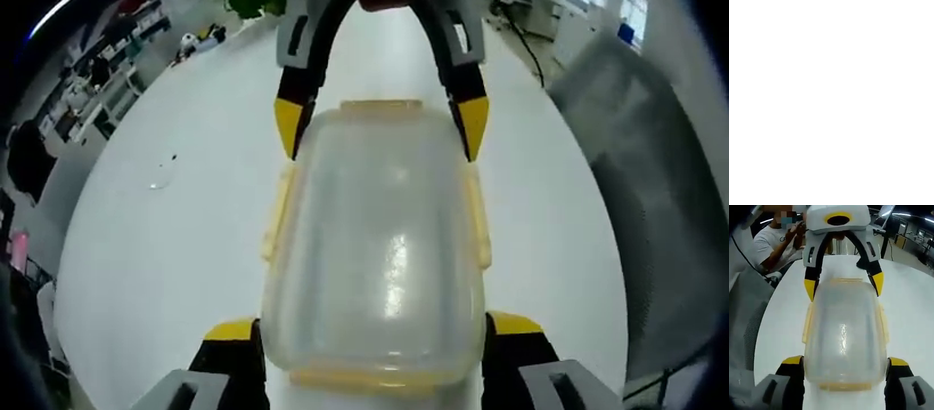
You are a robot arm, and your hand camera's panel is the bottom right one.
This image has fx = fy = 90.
### What's the distance to the spot at pixel (x=772, y=299) from the camera position? Round it.
27 centimeters

### How much distance lies between the spot at pixel (x=835, y=326) and the spot at pixel (x=891, y=282), point to point? Round it.
27 centimeters

### Estimate the distance between the camera and the spot at pixel (x=905, y=274). Round it.
29 centimeters

### Give an estimate of the distance between the spot at pixel (x=781, y=316) and the spot at pixel (x=876, y=368). Round it.
25 centimeters

### quick q: the spot at pixel (x=835, y=326) farther from cam than the spot at pixel (x=891, y=282)?
nope

